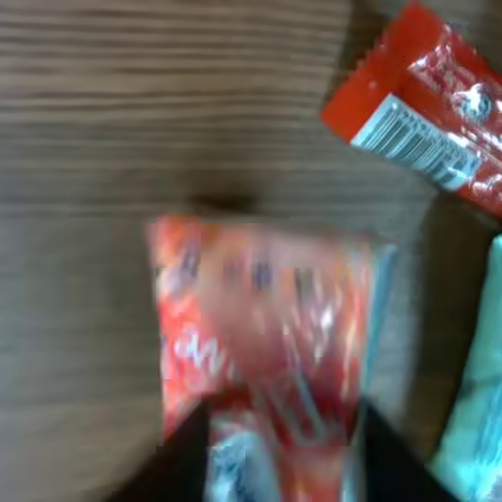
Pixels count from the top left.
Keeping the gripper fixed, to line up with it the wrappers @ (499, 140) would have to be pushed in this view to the left.
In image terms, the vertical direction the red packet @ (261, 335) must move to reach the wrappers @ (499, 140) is up.
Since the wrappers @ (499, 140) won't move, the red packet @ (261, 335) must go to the right in the image to meet it.
